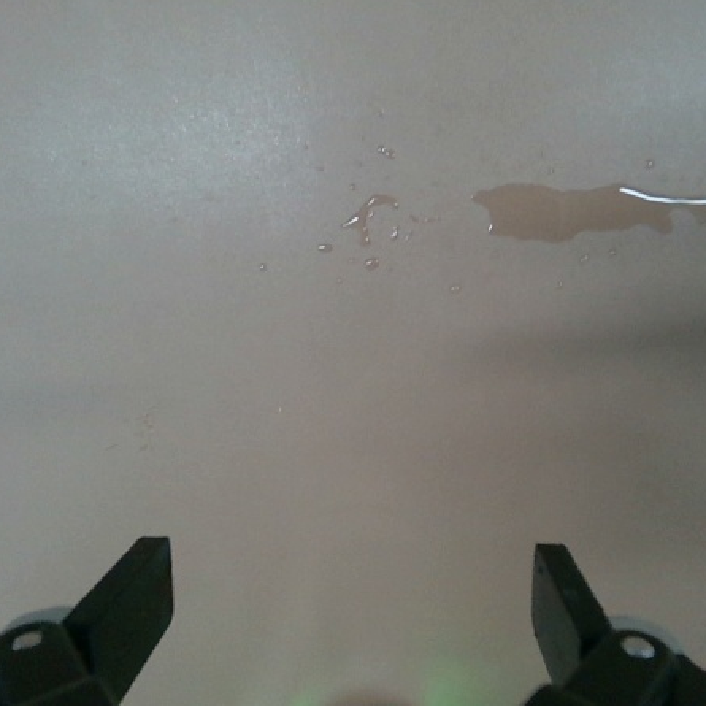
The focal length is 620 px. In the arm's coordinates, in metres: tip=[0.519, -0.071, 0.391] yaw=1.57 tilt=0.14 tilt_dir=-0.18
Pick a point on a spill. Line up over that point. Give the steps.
Spill: pixel (525, 211)
Spot straight below the gripper: (391, 315)
Offset right in the image: about 0.117 m
Offset up in the image: about 0.090 m
Image right, in the arm's axes = (cos(yaw), sin(yaw)) = (cos(1.57), sin(1.57)) = (0.001, 1.000)
Image up, in the arm's axes = (-sin(yaw), cos(yaw)) = (-1.000, 0.001)
Move = offset right * image right + offset up * image up = 0.117 * (0.001, 1.000) + 0.090 * (-1.000, 0.001) = (-0.090, 0.117) m
New position = tip + move = (0.519, -0.071) + (-0.090, 0.117) = (0.429, 0.046) m
Distance to move = sqrt((-0.090)^2 + 0.117^2) = 0.148 m
Already lined up (within 0.02 m)? 0.148 >= 0.02, so no
